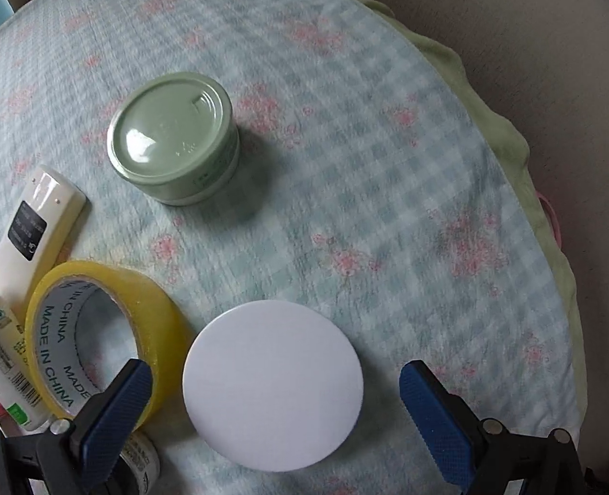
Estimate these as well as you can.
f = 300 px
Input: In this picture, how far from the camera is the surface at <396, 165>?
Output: 0.170 metres
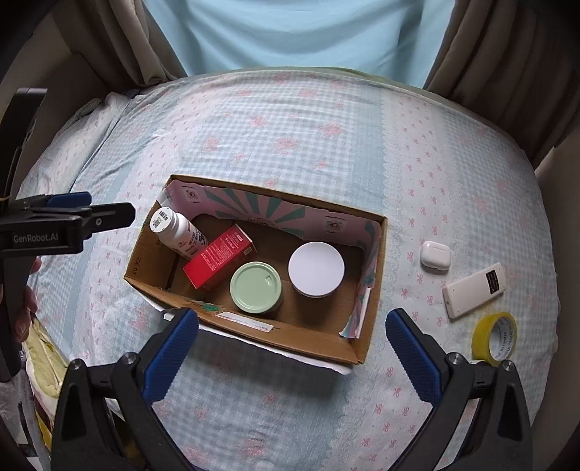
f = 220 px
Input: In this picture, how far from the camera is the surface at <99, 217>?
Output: 0.105 metres
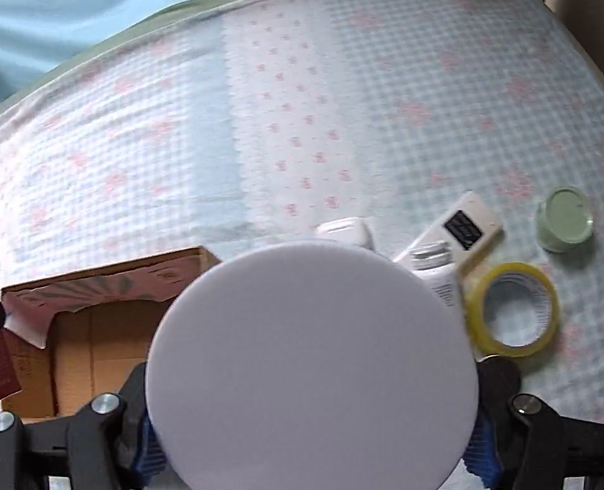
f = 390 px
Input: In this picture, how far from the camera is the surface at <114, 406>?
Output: 0.076 metres
